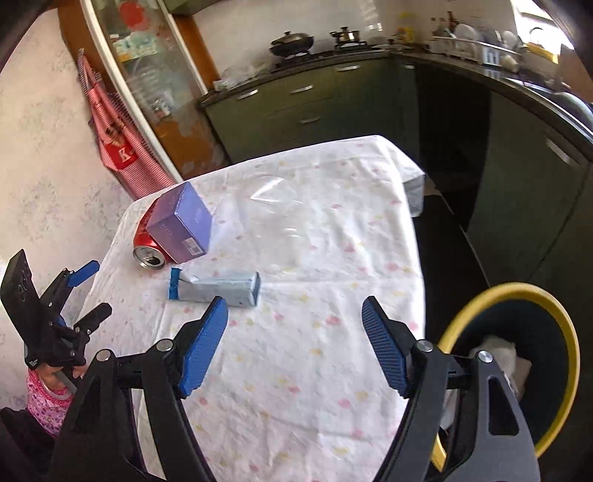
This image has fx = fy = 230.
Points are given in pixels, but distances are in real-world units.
**Between point (417, 357) and point (318, 81), how far is it?**
About 146.9 centimeters

**Between point (227, 170) and point (111, 234), how far is it?**
About 91.7 centimeters

**Between point (131, 184) and point (129, 81), how far is it?**
About 53.9 centimeters

**is point (417, 357) further away than 5 centimeters from cam**
Yes

**In this image, is point (227, 170) over 20 centimeters away from the camera?**
Yes

**I'd like the distance from the camera to point (111, 234).**
About 86.1 centimeters

**depth of point (436, 115)**
About 79.1 centimeters

**For this image, determine the depth of point (318, 81).**
About 112.2 centimeters

